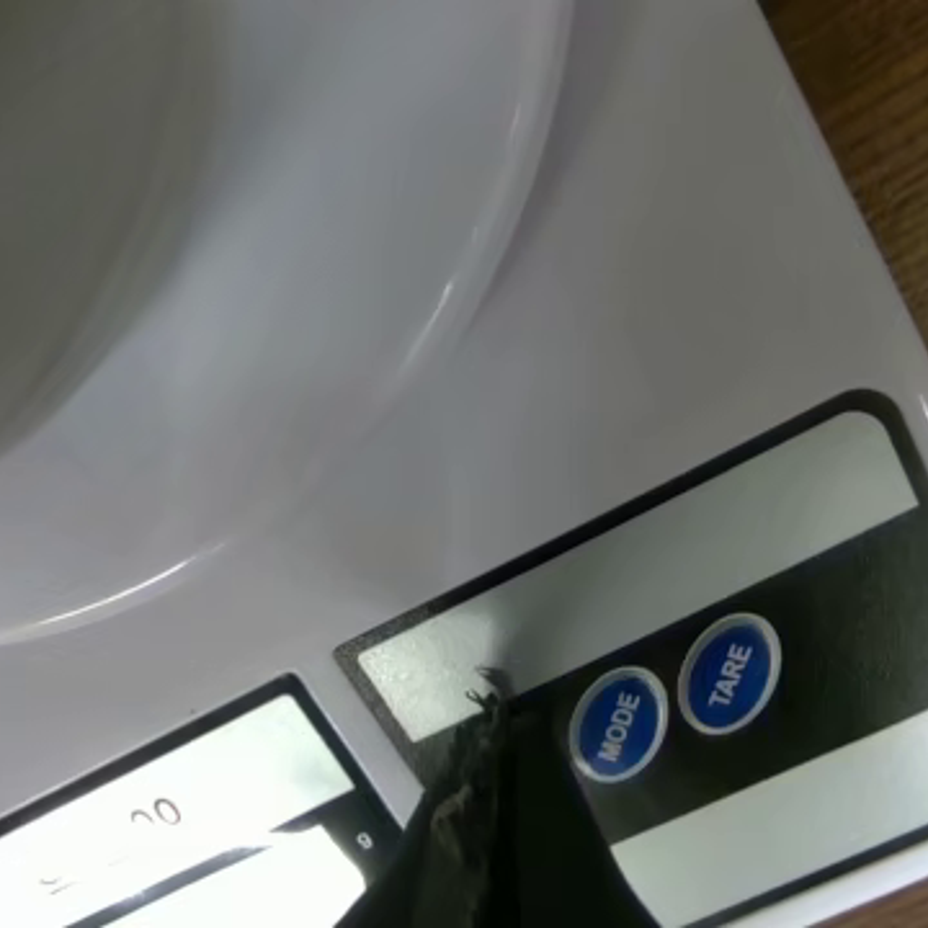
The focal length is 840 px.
Query: the blue MODE button at (619, 717), width
Report lengths in cm.
Result: 1.1 centimeters.
